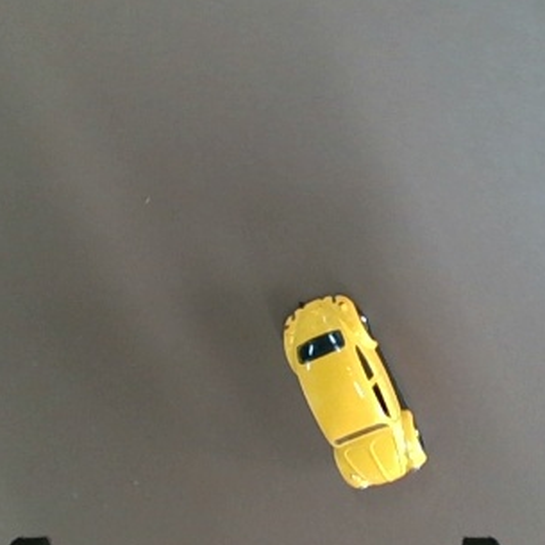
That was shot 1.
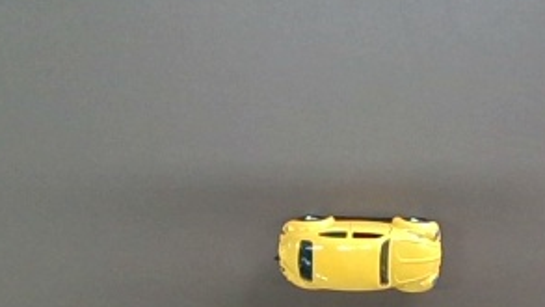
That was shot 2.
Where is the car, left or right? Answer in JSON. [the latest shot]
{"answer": "right"}

